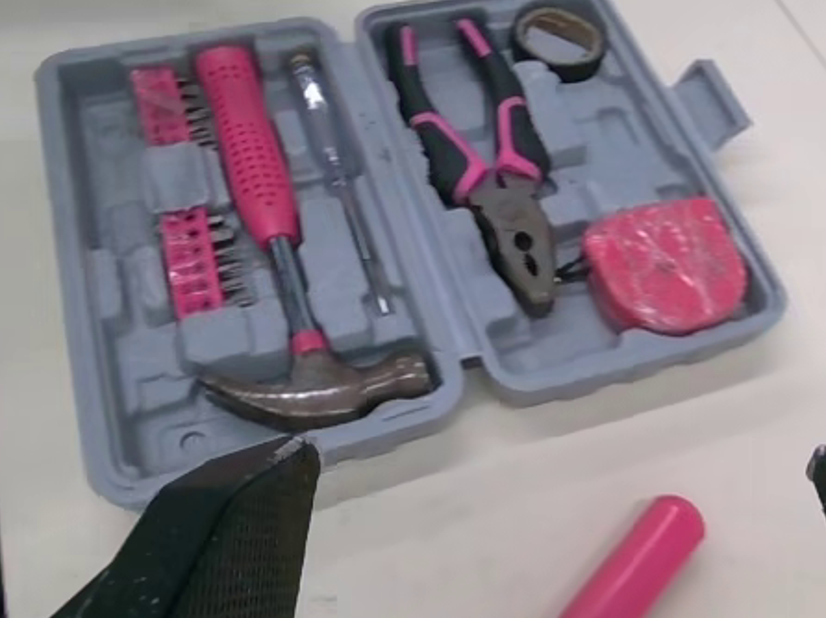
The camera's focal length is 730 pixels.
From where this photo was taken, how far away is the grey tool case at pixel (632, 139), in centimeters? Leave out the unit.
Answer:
31.2
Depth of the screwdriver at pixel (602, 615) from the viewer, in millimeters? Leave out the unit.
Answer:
220
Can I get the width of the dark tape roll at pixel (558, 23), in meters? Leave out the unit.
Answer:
0.043
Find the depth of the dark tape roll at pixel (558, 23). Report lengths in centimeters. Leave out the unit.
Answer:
33.8
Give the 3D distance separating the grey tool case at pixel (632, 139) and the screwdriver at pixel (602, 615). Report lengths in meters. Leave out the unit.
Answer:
0.202
